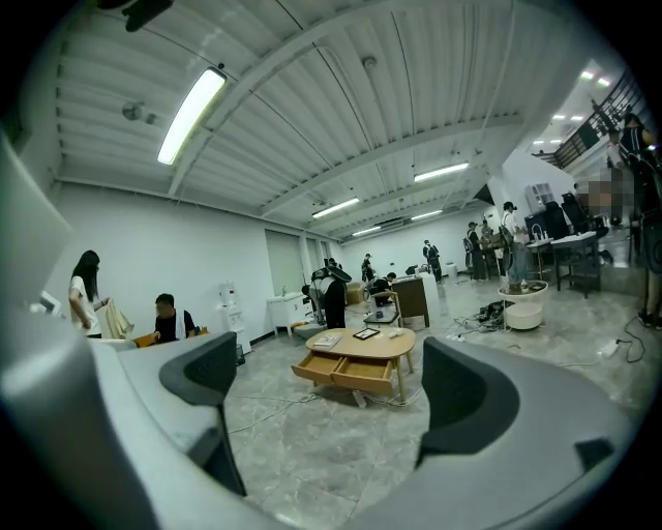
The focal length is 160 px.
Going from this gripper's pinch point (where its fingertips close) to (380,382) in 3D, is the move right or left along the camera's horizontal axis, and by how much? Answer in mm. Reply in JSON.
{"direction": "right", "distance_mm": 290}

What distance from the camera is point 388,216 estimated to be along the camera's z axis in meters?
4.999

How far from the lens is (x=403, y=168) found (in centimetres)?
273.1

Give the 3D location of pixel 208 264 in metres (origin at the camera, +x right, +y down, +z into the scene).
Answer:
(-2.035, 0.046, 2.239)

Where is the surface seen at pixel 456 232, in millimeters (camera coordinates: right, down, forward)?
(4460, -1033, 4573)

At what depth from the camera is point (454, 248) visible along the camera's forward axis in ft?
15.077

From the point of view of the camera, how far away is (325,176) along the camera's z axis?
246.5cm

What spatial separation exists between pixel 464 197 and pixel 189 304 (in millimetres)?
7431

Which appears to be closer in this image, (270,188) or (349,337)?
(349,337)

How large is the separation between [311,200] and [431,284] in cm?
333.4

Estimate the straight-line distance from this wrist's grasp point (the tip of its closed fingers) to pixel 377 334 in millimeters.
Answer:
1366

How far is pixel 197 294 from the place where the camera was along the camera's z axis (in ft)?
6.449

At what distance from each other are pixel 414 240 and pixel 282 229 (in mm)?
4309

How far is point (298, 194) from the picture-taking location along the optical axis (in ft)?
8.901

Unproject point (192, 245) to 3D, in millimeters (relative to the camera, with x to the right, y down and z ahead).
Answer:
(-2219, -258, 2052)

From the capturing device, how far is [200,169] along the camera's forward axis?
1.655 meters

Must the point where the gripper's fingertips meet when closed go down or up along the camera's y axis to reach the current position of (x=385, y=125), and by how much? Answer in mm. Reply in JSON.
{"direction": "up", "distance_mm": 1900}

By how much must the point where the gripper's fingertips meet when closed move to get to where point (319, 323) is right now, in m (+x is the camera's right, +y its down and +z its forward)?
(-0.179, 1.017, 2.492)

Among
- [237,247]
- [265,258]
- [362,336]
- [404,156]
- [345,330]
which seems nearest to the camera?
[362,336]

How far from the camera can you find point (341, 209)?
432.7 cm

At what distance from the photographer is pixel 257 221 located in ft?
11.170

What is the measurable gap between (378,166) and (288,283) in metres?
3.405

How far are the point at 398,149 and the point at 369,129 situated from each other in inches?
20.69

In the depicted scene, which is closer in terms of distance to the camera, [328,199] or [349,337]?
[349,337]

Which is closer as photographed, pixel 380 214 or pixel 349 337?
pixel 349 337

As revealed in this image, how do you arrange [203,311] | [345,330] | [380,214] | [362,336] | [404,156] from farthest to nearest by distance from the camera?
[380,214] → [404,156] → [203,311] → [345,330] → [362,336]

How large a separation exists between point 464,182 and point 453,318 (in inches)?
157.91
